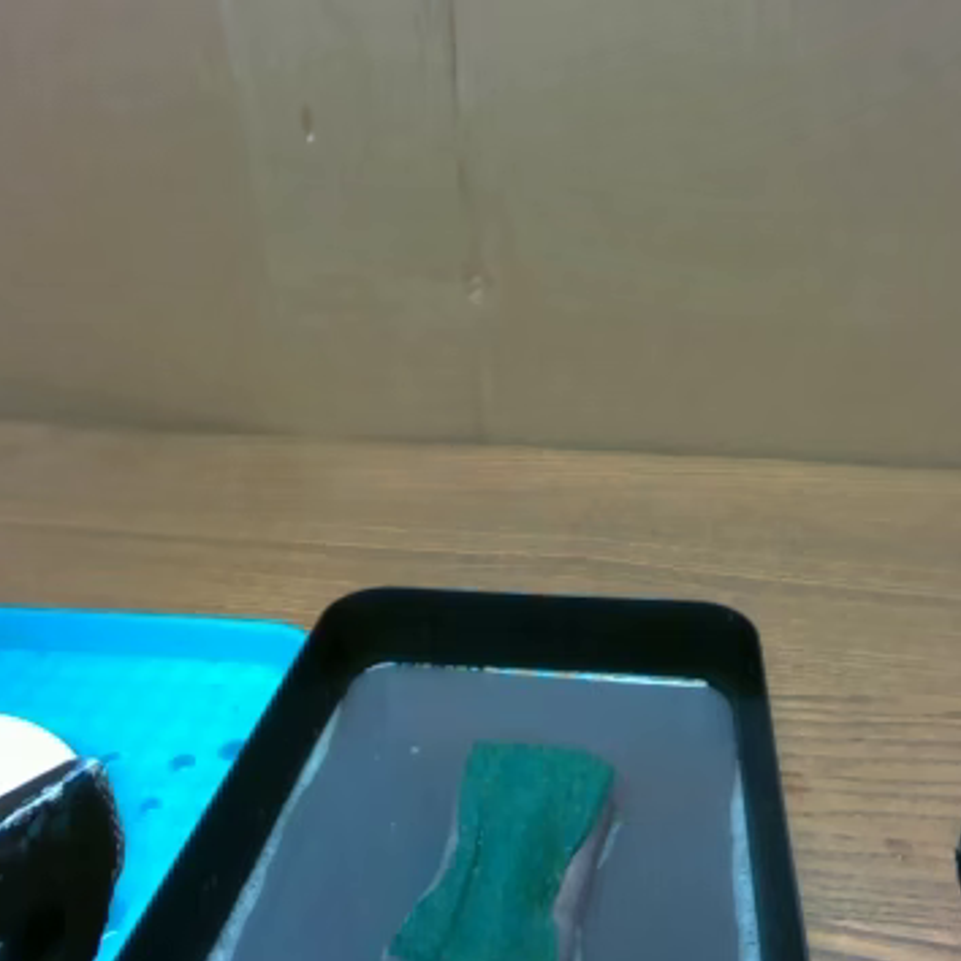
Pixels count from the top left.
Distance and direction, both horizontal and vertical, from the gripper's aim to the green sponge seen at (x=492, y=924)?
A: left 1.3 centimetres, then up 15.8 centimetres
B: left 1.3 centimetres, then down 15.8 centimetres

B

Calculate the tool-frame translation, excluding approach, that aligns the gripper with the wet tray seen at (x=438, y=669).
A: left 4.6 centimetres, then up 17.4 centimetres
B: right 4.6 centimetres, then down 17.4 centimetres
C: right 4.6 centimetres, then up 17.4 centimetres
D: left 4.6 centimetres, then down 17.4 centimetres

D

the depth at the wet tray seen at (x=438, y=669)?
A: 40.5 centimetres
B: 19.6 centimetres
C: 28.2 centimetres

A

